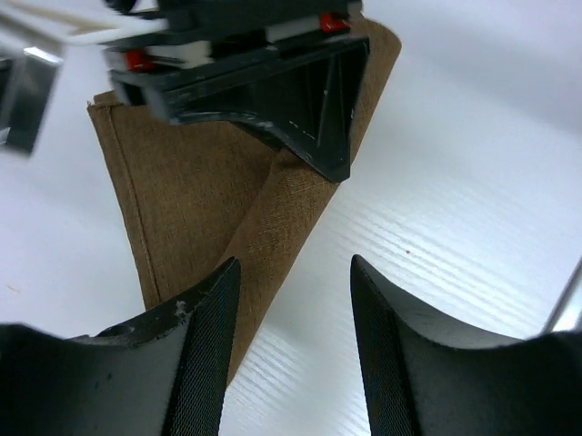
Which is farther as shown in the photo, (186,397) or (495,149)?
(495,149)

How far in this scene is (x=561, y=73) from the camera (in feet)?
0.757

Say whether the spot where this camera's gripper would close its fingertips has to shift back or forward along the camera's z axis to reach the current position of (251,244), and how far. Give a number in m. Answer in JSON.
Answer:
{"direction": "forward", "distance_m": 0.041}

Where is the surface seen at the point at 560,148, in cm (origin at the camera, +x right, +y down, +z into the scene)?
(16.8, -4.5, 22.4)

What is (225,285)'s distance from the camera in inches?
4.74

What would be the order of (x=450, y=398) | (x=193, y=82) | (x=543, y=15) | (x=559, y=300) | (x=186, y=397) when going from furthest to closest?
(x=543, y=15) > (x=559, y=300) > (x=193, y=82) > (x=186, y=397) > (x=450, y=398)

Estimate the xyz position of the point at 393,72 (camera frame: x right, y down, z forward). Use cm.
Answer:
(6.6, -10.0, 23.9)

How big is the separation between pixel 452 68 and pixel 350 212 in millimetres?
119

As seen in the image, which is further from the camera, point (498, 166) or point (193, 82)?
point (498, 166)

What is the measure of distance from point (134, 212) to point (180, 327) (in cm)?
17.9

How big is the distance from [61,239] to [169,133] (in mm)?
103

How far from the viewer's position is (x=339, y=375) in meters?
0.215

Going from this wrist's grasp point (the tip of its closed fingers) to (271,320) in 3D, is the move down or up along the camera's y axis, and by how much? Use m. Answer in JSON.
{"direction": "down", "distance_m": 0.044}

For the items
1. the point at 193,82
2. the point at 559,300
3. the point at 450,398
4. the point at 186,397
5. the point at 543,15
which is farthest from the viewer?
the point at 543,15

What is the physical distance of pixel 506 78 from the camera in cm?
23.3

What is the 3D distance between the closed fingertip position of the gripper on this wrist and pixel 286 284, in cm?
7.9

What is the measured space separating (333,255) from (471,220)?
89 millimetres

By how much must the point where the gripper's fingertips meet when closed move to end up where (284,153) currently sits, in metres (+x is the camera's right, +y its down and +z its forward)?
(-0.005, -0.056, 0.052)

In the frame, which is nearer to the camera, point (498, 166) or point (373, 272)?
point (373, 272)

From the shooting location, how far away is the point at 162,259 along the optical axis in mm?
232

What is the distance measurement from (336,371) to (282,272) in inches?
2.89

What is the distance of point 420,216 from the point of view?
8.84 inches

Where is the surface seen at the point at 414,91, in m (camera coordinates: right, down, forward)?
(0.079, -0.086, 0.236)

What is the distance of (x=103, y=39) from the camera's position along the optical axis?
0.110 meters

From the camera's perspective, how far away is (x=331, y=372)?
0.215 meters

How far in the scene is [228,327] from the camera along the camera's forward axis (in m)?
0.125

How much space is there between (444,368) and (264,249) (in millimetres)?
141
